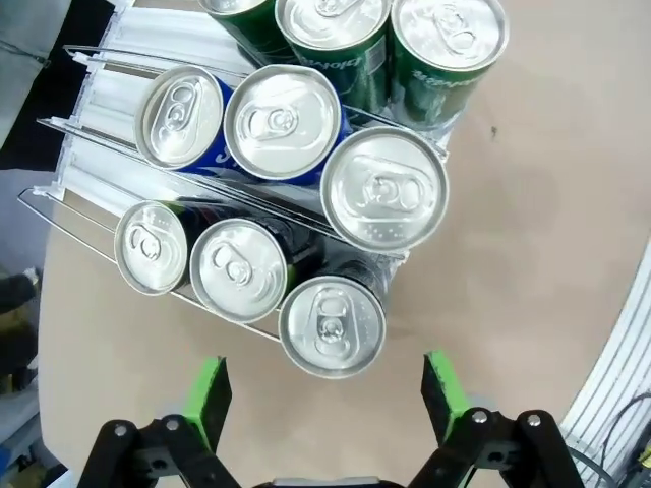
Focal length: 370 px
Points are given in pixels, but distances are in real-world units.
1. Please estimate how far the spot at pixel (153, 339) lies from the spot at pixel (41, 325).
I get 20.0 centimetres.
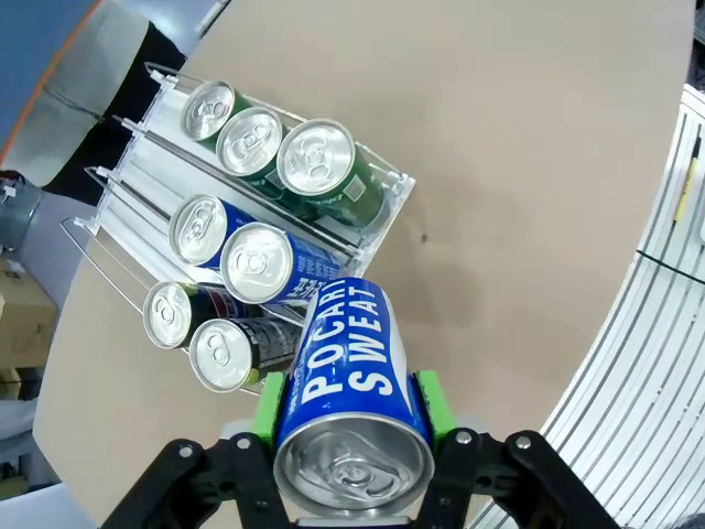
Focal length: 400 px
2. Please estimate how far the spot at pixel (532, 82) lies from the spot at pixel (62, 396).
I get 75.9 centimetres.
